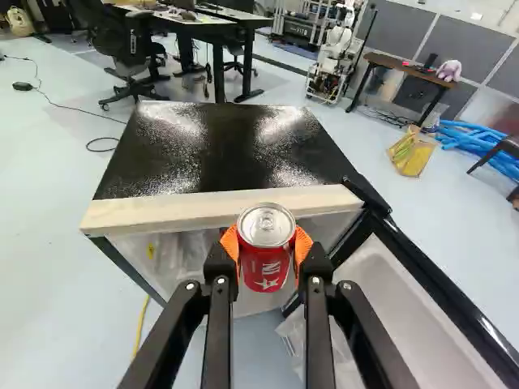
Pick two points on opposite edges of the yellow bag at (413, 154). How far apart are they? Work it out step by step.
Real size ≈ 36.2 cm
Edges: (399, 140), (425, 165)
Size in pixels = √((425 − 399)² + (165 − 140)²) = 36 px
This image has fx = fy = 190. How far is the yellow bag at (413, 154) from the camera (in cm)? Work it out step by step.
Distance from the camera = focal length × real size ÷ size in pixels = 190 × 36.2 ÷ 36 = 191.1 cm
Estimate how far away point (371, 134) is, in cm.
238.3
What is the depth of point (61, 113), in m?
1.716
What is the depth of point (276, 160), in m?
0.397
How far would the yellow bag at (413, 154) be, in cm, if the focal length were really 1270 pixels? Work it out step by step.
Distance from the camera = focal length × real size ÷ size in pixels = 1270 × 36.2 ÷ 36 = 1277.1 cm
